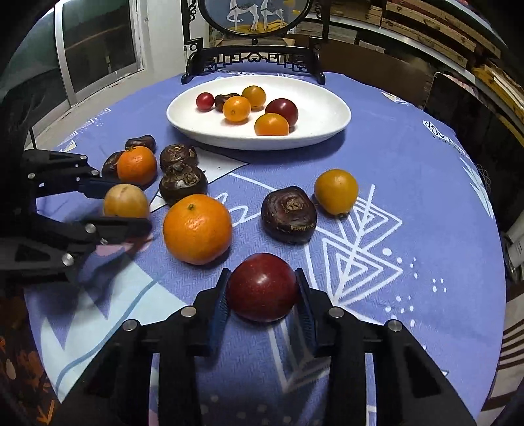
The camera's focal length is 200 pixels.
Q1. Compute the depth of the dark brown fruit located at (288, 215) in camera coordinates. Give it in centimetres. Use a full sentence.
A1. The dark brown fruit located at (288, 215) lies at roughly 13.7 cm from the camera.

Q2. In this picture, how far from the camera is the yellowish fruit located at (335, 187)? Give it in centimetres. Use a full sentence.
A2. The z-distance from the camera to the yellowish fruit located at (335, 187) is 14.3 cm.

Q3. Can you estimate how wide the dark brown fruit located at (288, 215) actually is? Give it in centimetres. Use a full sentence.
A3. The width of the dark brown fruit located at (288, 215) is 3.9 cm.

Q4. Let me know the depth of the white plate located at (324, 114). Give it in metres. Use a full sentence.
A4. The white plate located at (324, 114) lies at roughly 0.260 m from the camera.

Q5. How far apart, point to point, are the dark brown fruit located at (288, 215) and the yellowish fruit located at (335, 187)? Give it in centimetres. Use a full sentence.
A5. The yellowish fruit located at (335, 187) lies at a distance from the dark brown fruit located at (288, 215) of about 4.3 cm.

